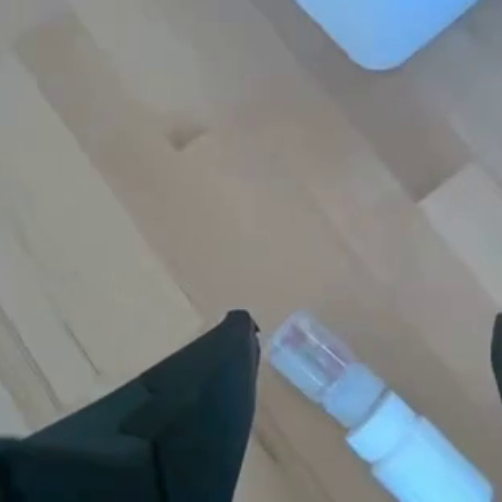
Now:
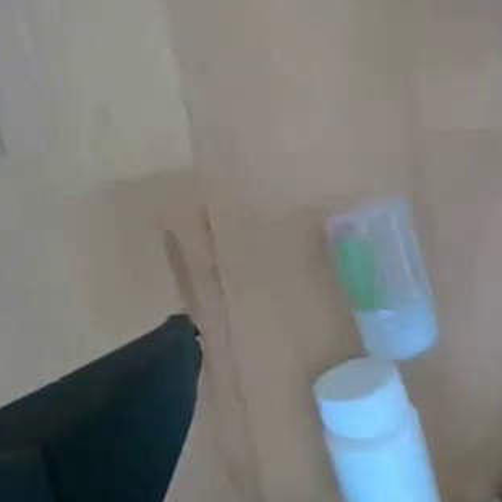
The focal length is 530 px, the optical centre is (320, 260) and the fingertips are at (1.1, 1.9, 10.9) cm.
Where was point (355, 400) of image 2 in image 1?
[366, 424]
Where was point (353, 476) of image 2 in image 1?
[399, 485]
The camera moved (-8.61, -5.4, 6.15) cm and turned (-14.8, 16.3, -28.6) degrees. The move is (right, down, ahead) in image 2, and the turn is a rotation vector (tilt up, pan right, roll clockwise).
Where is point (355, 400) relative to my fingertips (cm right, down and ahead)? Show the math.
In image 1: (366, 424)
Lens distortion: small
Corrected for the turn = (366, 424) rotated by (14.8, -16.3, 28.6) degrees = (170, 254)
Disparity in x = 170 - 355 = -185 px
Pixels from centre = 170 - 320 = -150 px
Depth = (focal length * move right - pixels from centre * move ahead) / disparity = (530 * (-8.61) - (-150) * 6.15) / (-185) = (-4563.3 - (-922.5)) / (-185) = -3640.8 / (-185) = 19.7 cm
Right of the camera = (x - centre x) * depth / focal length = (355 - 320) * 19.7 / 530 = 1.3 cm
Down from the camera = (y - centre y) * depth / focal length = (400 - 260) * 19.7 / 530 = 5.2 cm
From the fingertips = (right, down, depth) - fingertips = (1.3, 5.2, 19.7) - (1.1, 1.9, 10.9) = (0.2, 3.3, 8.8) cm
If I closed now, would that point be between the fingertips? no
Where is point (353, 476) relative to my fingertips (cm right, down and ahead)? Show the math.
In image 1: (399, 485)
Lens distortion: small
Corrected for the turn = (399, 485) rotated by (14.8, -16.3, 28.6) degrees = (173, 317)
Disparity in x = 173 - 353 = -180 px
Pixels from centre = 173 - 320 = -147 px
Depth = (focal length * move right - pixels from centre * move ahead) / disparity = (530 * (-8.61) - (-147) * 6.15) / (-180) = (-4563.3 - (-904.05)) / (-180) = -3659.25 / (-180) = 20.3 cm
Right of the camera = (x - centre x) * depth / focal length = (353 - 320) * 20.3 / 530 = 1.3 cm
Down from the camera = (y - centre y) * depth / focal length = (476 - 260) * 20.3 / 530 = 8.3 cm
From the fingertips = (right, down, depth) - fingertips = (1.3, 8.3, 20.3) - (1.1, 1.9, 10.9) = (0.2, 6.4, 9.4) cm
If I closed now, would that point be between the fingertips? no
